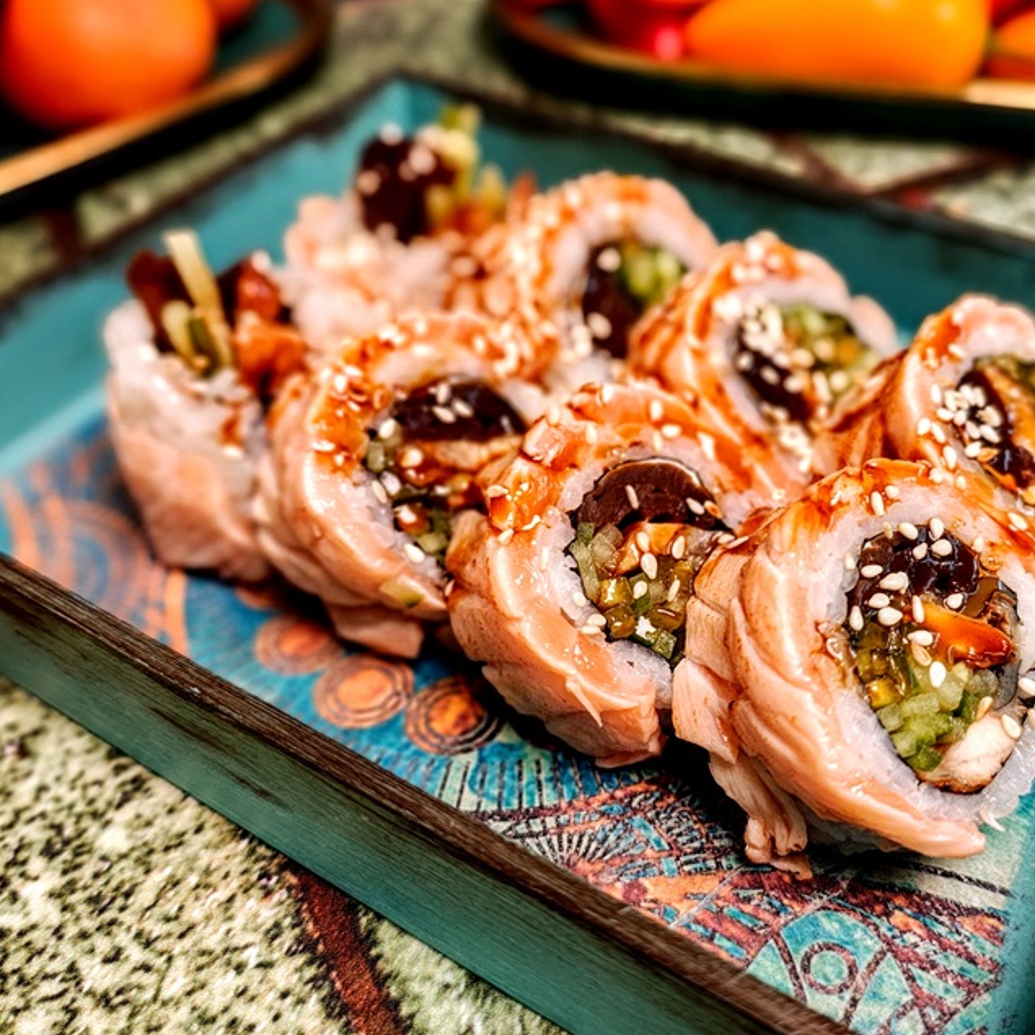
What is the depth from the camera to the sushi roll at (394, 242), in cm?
24.9
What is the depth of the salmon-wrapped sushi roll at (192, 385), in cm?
20.9
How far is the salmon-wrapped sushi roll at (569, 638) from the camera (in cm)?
17.6
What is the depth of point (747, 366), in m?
0.196
